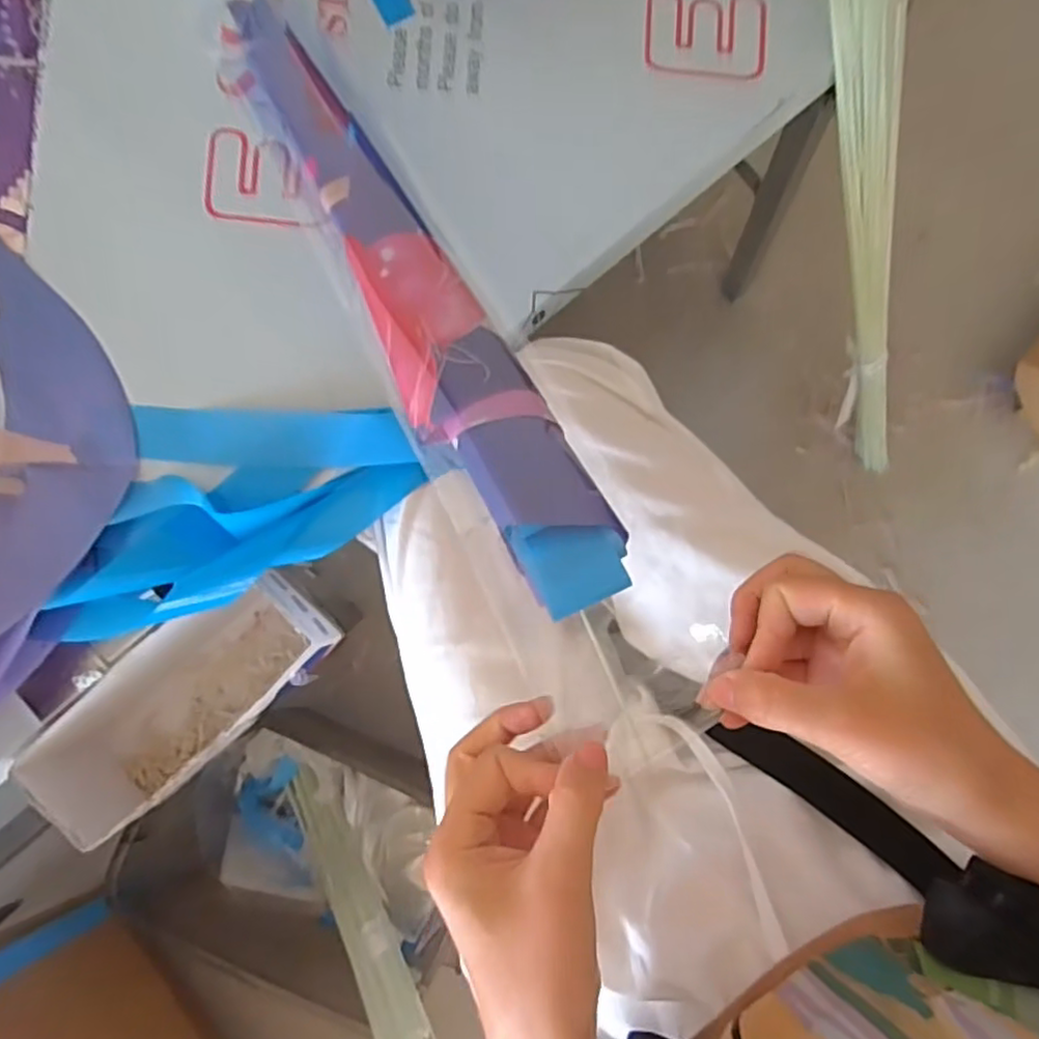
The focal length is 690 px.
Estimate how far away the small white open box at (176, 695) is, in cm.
53.6
